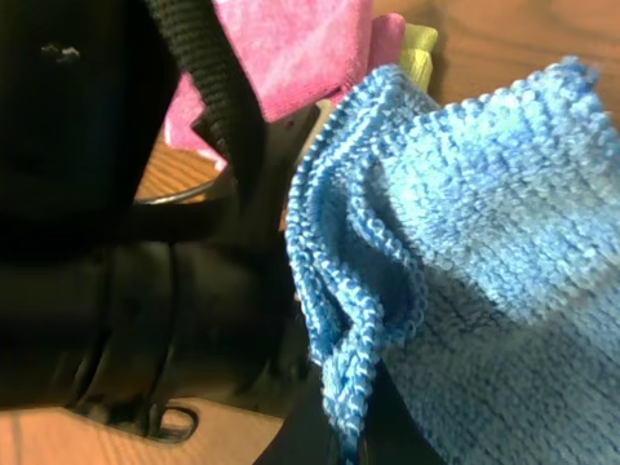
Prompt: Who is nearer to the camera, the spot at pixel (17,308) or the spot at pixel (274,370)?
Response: spot at pixel (17,308)

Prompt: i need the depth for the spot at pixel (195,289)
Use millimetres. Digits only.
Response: 126

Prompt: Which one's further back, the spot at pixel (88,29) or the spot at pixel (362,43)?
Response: spot at pixel (362,43)

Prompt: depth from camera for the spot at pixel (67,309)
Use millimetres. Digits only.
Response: 104

